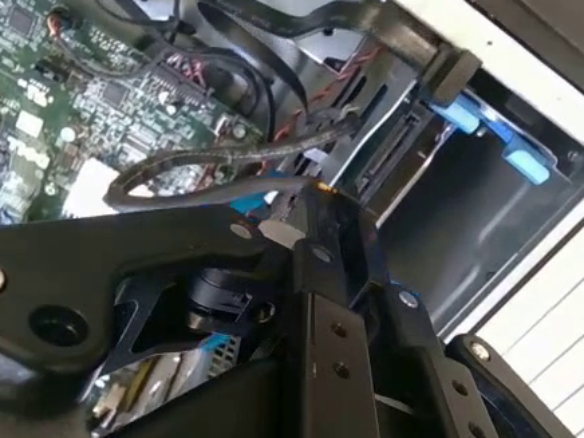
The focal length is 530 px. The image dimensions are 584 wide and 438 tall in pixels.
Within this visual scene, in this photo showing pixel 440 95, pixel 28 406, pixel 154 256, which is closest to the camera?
pixel 28 406

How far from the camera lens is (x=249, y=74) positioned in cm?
30.5

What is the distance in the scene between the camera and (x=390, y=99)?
18.1 cm

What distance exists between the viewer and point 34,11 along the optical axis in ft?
0.979

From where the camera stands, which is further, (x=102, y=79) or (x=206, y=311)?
(x=102, y=79)

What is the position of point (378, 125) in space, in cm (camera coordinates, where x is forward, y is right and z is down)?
(18.4, 3.0, -3.2)

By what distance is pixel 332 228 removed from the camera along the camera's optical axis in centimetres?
13.9

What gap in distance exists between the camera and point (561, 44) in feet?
0.491

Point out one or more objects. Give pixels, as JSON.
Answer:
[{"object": "black disk wire", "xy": [196, 158]}]

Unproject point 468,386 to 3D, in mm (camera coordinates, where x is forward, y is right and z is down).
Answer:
(95, 32, 31)

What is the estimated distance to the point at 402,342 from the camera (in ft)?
0.354

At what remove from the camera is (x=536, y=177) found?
0.176 meters

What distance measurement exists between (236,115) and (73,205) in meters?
0.121

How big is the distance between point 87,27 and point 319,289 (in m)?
0.257

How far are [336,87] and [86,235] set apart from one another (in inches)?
6.23

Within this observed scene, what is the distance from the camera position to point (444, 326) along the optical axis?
207mm

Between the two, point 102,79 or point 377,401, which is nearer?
point 377,401

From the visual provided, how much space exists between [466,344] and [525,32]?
3.60 inches
